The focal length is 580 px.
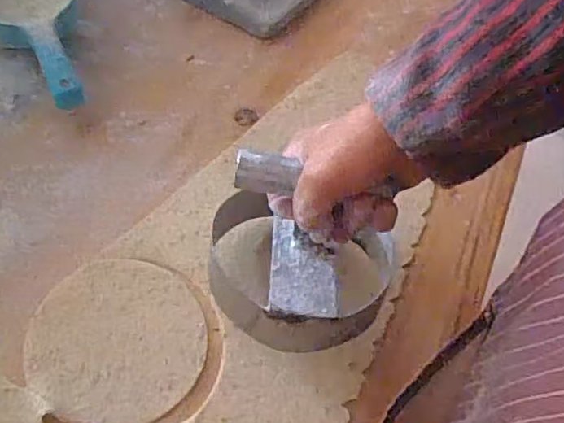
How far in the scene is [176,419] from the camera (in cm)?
41.5

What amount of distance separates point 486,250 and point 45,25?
0.47 m

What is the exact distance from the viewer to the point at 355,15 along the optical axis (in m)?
0.70

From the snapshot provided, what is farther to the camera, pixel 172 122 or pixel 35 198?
pixel 172 122

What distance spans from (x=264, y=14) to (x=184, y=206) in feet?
0.92

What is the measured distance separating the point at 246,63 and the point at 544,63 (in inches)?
15.23

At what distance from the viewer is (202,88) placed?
0.61 metres

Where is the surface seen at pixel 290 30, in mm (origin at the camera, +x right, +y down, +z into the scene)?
(11, -214, 674)

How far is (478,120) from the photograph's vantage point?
1.088ft

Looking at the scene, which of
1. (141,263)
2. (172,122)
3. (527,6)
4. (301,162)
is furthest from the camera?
(172,122)

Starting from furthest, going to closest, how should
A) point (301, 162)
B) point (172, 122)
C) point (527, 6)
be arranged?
point (172, 122) → point (301, 162) → point (527, 6)

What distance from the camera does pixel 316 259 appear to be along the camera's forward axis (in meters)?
0.42

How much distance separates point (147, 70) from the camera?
621mm

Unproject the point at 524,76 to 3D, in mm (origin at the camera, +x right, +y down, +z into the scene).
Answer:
(131, -73, 317)

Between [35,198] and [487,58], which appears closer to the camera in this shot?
[487,58]

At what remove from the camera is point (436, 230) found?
0.53 metres

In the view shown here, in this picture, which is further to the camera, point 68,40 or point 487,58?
point 68,40

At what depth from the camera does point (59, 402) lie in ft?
1.34

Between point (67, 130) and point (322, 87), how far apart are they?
0.872 feet

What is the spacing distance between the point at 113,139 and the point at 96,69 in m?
0.10

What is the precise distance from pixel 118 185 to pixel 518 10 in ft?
1.19

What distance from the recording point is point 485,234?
534 millimetres

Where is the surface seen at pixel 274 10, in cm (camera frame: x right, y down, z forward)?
(-0.9, -23.8, 67.2)
